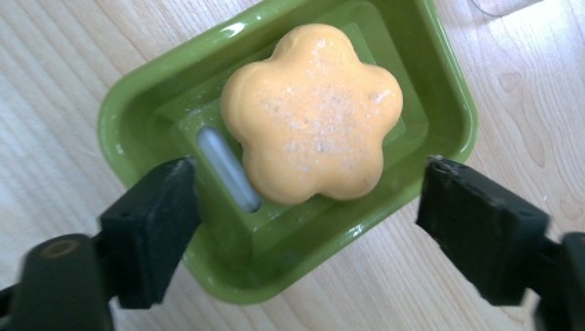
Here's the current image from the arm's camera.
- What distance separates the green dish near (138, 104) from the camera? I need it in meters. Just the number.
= 0.094
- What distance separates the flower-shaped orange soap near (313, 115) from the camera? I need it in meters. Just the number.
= 0.077
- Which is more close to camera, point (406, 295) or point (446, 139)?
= point (446, 139)
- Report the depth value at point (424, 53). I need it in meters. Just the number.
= 0.110
